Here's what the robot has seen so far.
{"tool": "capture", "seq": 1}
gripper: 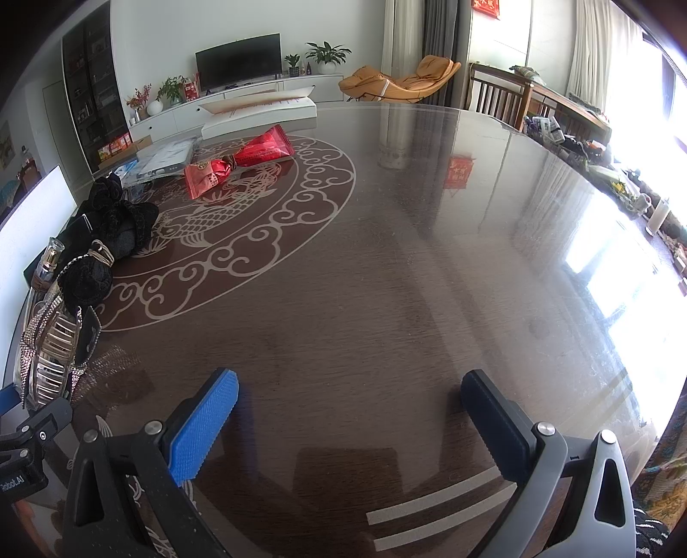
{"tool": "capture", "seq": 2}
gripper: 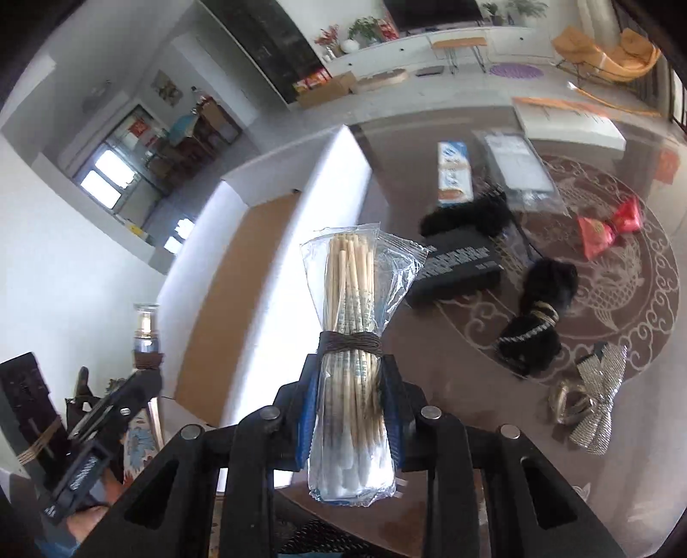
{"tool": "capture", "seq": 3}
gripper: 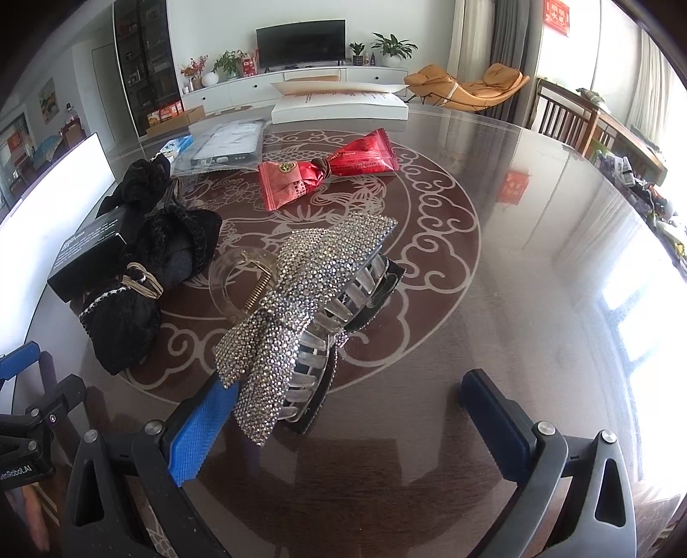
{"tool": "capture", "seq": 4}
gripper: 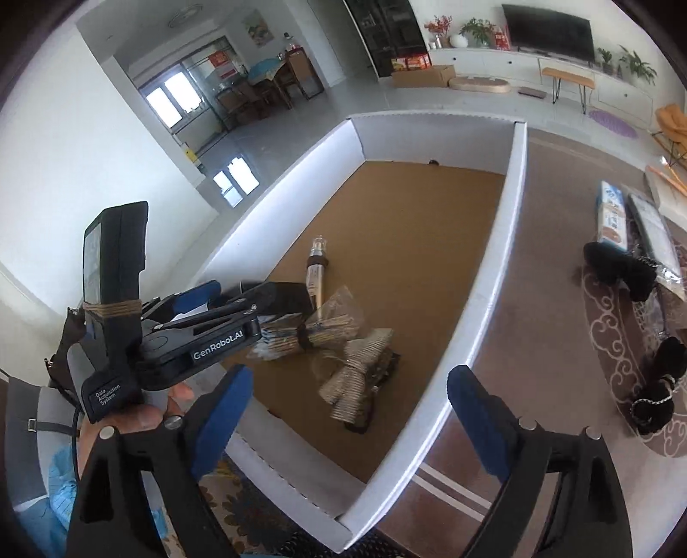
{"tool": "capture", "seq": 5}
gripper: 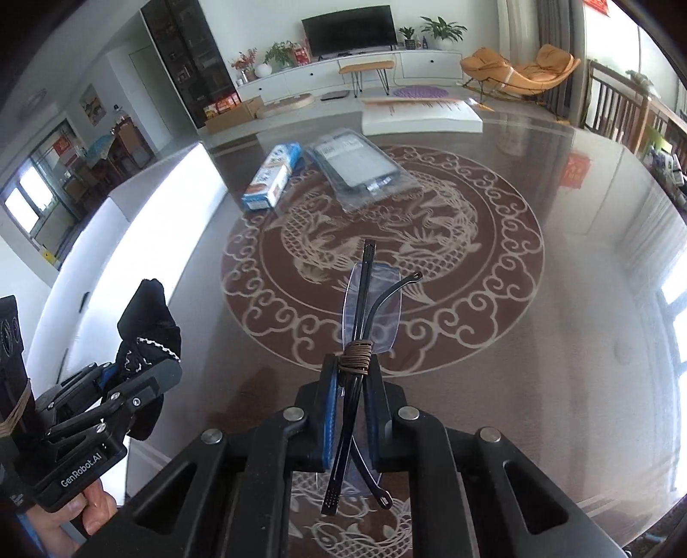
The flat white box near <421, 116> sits 360 millimetres from the camera.
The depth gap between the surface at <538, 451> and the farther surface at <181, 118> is 2827 millimetres.
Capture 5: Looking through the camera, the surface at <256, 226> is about 314 millimetres away.
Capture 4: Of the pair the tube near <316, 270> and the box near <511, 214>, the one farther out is the tube.
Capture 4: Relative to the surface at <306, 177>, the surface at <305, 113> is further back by 2404 millimetres.
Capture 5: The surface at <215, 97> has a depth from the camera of 2223 millimetres.
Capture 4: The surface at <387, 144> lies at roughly 393 millimetres from the camera.
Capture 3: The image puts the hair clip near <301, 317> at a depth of 81 millimetres.
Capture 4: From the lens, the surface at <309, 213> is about 397 millimetres away.
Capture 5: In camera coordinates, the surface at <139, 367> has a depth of 117 millimetres.
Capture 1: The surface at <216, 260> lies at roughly 166 millimetres from the camera.
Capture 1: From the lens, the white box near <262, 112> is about 360 millimetres away.
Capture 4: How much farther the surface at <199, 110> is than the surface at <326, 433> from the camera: 3205 millimetres.
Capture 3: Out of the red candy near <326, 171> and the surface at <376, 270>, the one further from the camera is the red candy near <326, 171>.
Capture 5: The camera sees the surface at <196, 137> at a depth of 2542 millimetres.
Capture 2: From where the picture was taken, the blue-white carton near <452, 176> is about 285 millimetres away.
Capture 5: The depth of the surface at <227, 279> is 276 millimetres.
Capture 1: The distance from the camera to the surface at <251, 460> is 93 millimetres.
